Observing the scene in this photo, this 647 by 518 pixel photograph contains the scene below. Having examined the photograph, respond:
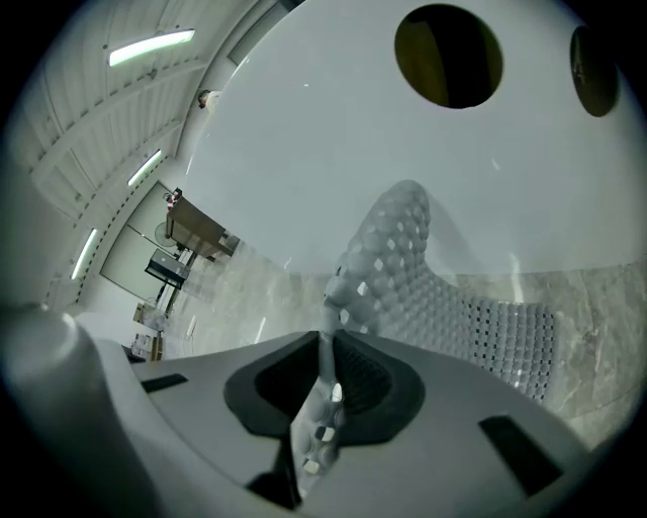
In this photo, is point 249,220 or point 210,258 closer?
point 249,220

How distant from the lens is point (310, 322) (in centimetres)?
54.7

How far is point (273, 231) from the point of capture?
1.353 ft

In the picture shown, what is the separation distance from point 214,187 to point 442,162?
436 millimetres

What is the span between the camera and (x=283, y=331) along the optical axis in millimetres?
595

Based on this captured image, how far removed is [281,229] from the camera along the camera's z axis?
389 millimetres

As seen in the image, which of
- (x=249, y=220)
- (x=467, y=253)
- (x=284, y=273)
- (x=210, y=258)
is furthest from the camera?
(x=210, y=258)

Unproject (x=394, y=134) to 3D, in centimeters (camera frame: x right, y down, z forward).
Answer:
(7.4, -13.2, 13.0)

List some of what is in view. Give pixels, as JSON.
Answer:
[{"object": "bath mat", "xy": [445, 304]}]

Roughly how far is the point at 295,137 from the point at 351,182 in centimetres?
9.8

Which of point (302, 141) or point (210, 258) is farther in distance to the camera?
point (210, 258)

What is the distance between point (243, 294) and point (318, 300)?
2.080ft

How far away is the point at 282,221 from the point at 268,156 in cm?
16.8

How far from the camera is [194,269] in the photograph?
266.8 centimetres

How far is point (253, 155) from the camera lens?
20.3 centimetres

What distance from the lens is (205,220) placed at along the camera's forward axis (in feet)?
4.03

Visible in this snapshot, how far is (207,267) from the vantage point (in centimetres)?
193.5

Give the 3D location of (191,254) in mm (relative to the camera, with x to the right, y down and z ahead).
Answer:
(-4255, -56, 3904)
